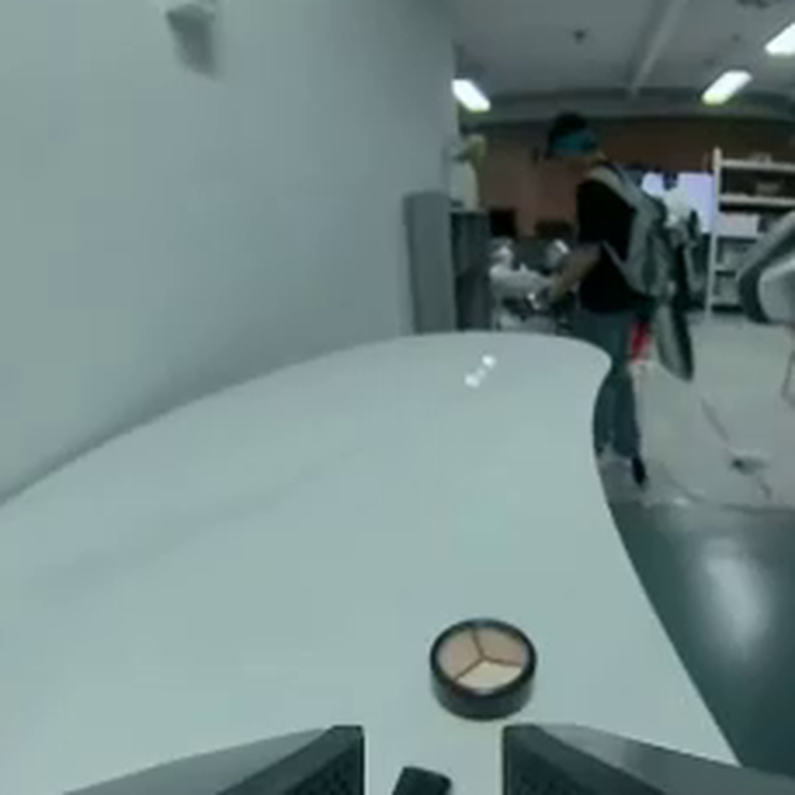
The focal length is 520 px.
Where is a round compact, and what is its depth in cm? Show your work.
Pixel: (487, 664)
Opposite edges: (432, 670), (532, 670)
Size in the image = 532 - 432 = 100 px
Actual size ~ 4.5 cm
Distance = focal length * actual size / size in the image = 520 * 4.5 / 100 = 23.4 cm
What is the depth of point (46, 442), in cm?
48.8
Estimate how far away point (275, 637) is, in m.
0.27
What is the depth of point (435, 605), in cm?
28.8
